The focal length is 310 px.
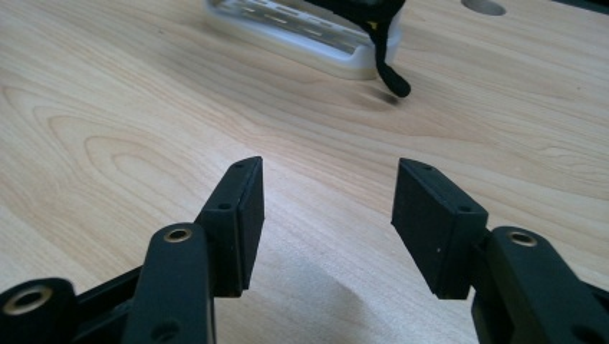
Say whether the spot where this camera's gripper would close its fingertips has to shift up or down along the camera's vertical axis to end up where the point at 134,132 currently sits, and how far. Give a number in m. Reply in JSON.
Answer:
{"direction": "up", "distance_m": 0.028}

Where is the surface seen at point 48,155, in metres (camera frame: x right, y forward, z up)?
(-0.128, 0.155, 0.008)

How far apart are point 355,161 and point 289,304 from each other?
84 millimetres

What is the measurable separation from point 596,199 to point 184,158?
0.728 feet

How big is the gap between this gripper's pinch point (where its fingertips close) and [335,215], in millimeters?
38

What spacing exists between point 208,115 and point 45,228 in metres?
0.096

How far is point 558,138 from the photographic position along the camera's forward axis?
0.657 ft

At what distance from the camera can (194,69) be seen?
216 mm

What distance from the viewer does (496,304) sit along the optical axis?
64 millimetres

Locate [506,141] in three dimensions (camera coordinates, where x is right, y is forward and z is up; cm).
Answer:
(12.7, 19.4, 1.9)

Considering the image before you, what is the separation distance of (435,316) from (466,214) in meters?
0.070

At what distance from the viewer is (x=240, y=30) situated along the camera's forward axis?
24.3 cm

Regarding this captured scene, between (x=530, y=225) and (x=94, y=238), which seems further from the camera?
(x=530, y=225)

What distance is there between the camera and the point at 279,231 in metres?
0.139

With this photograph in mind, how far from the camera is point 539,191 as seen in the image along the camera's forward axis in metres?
0.168

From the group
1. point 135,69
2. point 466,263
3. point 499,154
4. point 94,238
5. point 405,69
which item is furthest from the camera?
point 405,69

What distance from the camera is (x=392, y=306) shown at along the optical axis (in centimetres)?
12.2

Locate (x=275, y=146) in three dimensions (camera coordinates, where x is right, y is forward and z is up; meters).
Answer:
(-0.016, 0.173, 0.014)

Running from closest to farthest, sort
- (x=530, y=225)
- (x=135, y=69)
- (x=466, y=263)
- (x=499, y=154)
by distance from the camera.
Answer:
1. (x=466, y=263)
2. (x=530, y=225)
3. (x=499, y=154)
4. (x=135, y=69)

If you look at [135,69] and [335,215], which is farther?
[135,69]

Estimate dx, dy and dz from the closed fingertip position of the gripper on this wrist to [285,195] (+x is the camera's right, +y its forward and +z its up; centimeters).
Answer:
(-1.8, 4.0, -0.5)

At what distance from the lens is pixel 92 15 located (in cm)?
25.4

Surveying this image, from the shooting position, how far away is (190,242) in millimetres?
64

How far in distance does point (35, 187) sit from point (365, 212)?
0.154m

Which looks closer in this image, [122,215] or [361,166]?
[122,215]

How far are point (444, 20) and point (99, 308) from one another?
356mm

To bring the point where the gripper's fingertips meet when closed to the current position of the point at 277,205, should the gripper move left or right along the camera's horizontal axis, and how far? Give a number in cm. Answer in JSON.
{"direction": "left", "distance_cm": 2.1}
